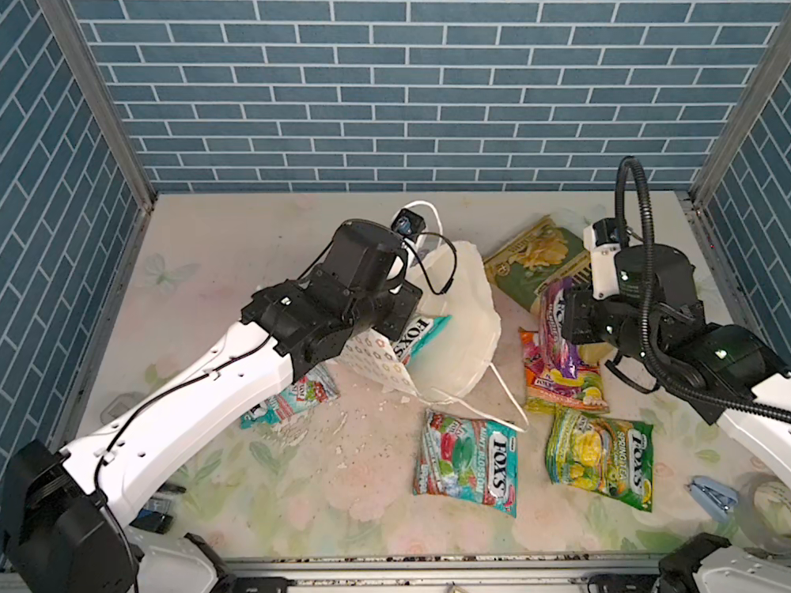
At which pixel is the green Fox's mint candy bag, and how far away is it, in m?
(318, 388), 0.927 m
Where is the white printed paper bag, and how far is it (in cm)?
(455, 368), 88.1 cm
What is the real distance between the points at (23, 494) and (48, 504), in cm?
3.0
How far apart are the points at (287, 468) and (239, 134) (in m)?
0.644
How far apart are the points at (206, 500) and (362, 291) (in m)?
0.484
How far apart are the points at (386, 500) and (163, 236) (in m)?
0.683
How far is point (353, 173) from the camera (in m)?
1.229
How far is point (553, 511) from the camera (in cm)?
83.5
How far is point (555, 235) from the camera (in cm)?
108.6
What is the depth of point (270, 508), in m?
0.838
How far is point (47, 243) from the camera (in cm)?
93.2
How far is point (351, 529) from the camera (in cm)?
82.0
